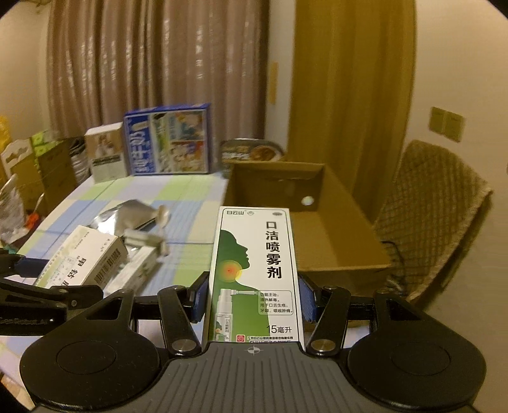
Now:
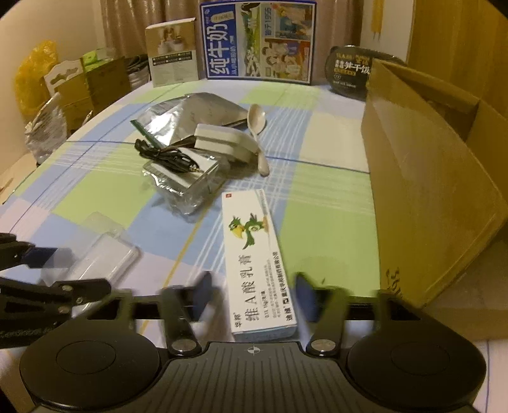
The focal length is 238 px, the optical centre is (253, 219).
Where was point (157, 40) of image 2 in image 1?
[94, 145]
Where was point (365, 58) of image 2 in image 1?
[245, 147]
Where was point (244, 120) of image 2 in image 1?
[154, 218]
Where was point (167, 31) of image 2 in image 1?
[101, 138]
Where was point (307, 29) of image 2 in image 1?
[200, 130]
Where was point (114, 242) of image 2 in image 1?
hidden
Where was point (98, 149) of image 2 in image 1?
[64, 239]
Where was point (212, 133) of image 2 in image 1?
[133, 235]
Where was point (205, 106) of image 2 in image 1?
[129, 213]
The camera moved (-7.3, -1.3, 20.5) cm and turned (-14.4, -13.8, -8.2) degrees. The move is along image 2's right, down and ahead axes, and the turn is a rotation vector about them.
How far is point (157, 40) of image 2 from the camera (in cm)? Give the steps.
In image 1: (94, 145)
Lens distortion: too large to triangulate
Depth by eye ~ 44.6 cm
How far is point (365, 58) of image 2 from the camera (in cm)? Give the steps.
In image 1: (245, 147)
Lens distortion: too large to triangulate
Depth by eye ~ 39.2 cm
